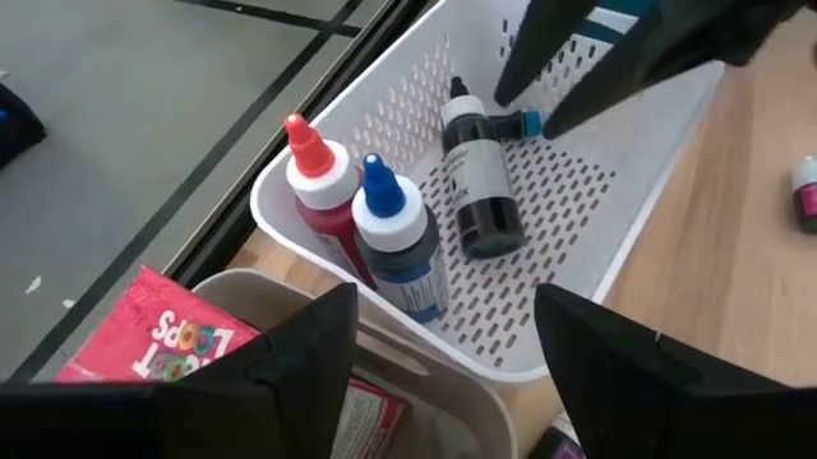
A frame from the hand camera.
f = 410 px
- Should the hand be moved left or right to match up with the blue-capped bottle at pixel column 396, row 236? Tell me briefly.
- Left, that's it.
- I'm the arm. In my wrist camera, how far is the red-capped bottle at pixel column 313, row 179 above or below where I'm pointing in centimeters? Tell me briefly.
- Estimate: 2.1 cm up.
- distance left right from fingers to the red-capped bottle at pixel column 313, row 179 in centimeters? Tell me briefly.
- Looks like 4.8 cm to the left.
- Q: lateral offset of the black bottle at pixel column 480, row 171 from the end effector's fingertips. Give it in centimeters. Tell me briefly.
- That's 2.9 cm to the right.
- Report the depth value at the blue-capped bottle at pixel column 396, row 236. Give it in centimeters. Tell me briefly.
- It's about 14.8 cm away.
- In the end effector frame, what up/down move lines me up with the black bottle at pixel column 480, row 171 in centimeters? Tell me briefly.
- The black bottle at pixel column 480, row 171 is 0.7 cm up.
